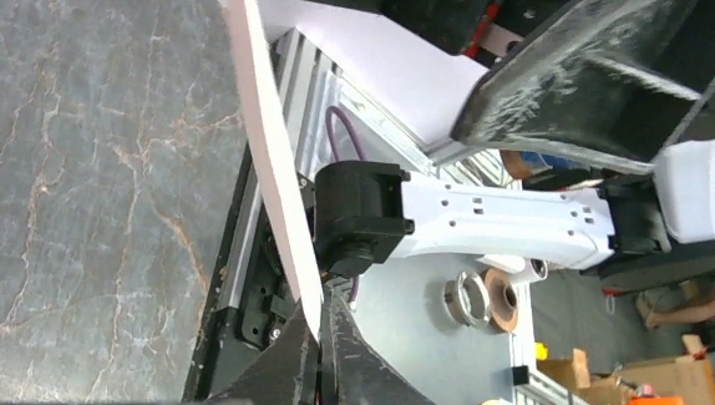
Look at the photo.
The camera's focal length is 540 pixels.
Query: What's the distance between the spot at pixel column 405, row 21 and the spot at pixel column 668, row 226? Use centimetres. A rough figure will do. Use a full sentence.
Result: The 3D distance between the spot at pixel column 405, row 21 and the spot at pixel column 668, row 226 comes to 36 cm.
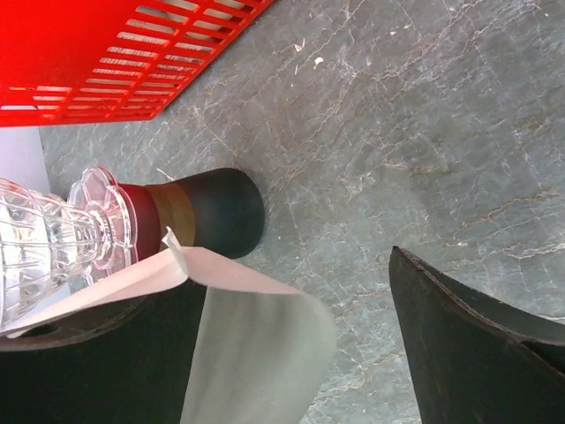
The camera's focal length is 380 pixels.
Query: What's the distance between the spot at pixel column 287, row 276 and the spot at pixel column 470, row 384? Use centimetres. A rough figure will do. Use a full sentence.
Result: The 3D distance between the spot at pixel column 287, row 276 and the spot at pixel column 470, row 384 comes to 27 cm.
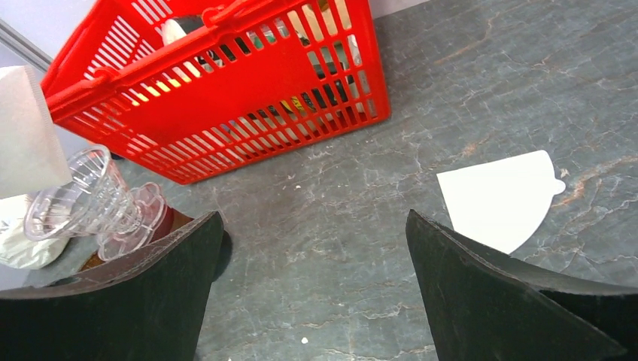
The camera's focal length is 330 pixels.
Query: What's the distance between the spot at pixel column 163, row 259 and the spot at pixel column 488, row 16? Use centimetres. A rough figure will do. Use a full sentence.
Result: The 3D distance between the spot at pixel column 163, row 259 and the spot at pixel column 488, row 16 comes to 57 cm.
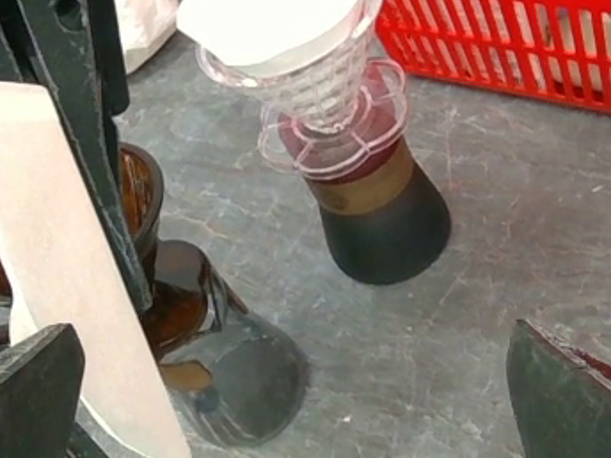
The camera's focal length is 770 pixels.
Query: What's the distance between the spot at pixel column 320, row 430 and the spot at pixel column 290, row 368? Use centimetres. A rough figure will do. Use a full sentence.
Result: The 3D distance between the spot at pixel column 320, row 430 and the spot at pixel column 290, row 368 comes to 4 cm.
